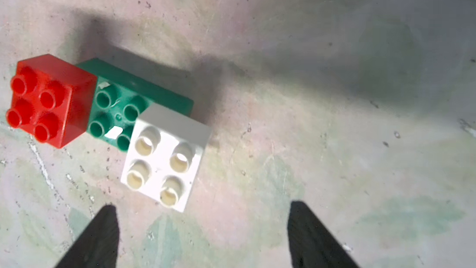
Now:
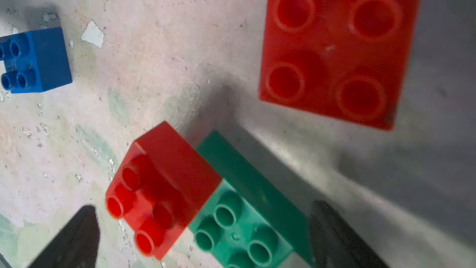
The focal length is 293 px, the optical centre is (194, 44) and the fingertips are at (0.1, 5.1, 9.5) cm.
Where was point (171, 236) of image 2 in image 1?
[65, 127]
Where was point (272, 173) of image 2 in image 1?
[140, 70]
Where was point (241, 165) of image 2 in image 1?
[115, 71]
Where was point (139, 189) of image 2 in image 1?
[28, 93]
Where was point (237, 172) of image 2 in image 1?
[111, 74]
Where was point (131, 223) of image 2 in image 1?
[30, 124]
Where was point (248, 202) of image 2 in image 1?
[119, 85]
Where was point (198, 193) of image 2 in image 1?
[80, 89]
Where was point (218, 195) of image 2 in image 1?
[99, 91]
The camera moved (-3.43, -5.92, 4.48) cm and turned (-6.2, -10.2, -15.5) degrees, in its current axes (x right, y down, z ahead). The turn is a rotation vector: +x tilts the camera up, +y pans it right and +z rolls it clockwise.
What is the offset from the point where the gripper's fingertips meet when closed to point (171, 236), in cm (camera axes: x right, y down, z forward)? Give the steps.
In image 1: (65, 127)
Lens distortion: small
Corrected for the turn = (65, 127) rotated by (6.2, 10.2, 15.5) degrees = (113, 62)
Shift in y = 62 - 236 = -174 px
Pixels from centre = 62 - 44 = 18 px
Depth = (focal length * move down - pixels from centre * move ahead) / shift = (293 * (-5.92) - 18 * 4.48) / (-174) = (-1734.56 - 80.64) / (-174) = -1815.2 / (-174) = 10.4 cm
Right of the camera ≈ -0.8 cm
Down from the camera ≈ 6.4 cm
Offset = (right, down, depth) - fingertips = (-0.8, 6.4, 10.4) - (0.1, 5.1, 9.5) = (-0.9, 1.3, 0.9) cm
Between the fingers? maybe
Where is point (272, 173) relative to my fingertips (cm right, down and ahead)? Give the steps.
In image 1: (140, 70)
Lens distortion: small
Corrected for the turn = (140, 70) rotated by (6.2, 10.2, 15.5) degrees = (192, 30)
Shift in y = 30 - 173 = -143 px
Pixels from centre = 30 - 44 = -14 px
Depth = (focal length * move down - pixels from centre * move ahead) / shift = (293 * (-5.92) - (-14) * 4.48) / (-143) = (-1734.56 - (-62.72)) / (-143) = -1671.84 / (-143) = 11.7 cm
Right of the camera ≈ 3.1 cm
Down from the camera ≈ 4.8 cm
Offset = (right, down, depth) - fingertips = (3.1, 4.8, 11.7) - (0.1, 5.1, 9.5) = (3.0, -0.3, 2.2) cm
Between the fingers? no
